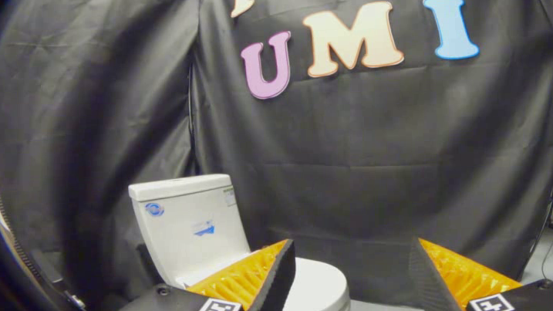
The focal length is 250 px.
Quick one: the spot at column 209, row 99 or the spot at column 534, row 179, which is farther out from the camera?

That's the spot at column 209, row 99.

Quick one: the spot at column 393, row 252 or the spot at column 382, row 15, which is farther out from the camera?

That's the spot at column 393, row 252.

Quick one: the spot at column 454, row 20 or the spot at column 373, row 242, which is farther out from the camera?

That's the spot at column 373, row 242.

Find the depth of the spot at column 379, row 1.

Close to 0.717 m.

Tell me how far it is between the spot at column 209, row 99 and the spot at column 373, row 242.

I'd say 1.052 m.

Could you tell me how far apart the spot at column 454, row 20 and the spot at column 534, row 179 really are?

roughly 0.699 m

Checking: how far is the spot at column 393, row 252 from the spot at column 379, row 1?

~1.123 m

